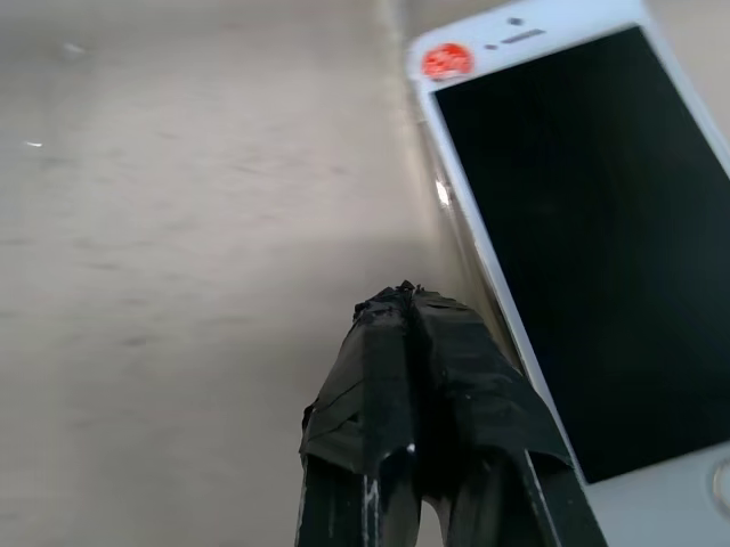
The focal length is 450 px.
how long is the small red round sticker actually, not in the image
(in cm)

roughly 1.3 cm

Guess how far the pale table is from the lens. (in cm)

roughly 10.8 cm

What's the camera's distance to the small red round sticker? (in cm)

roughly 11.1 cm

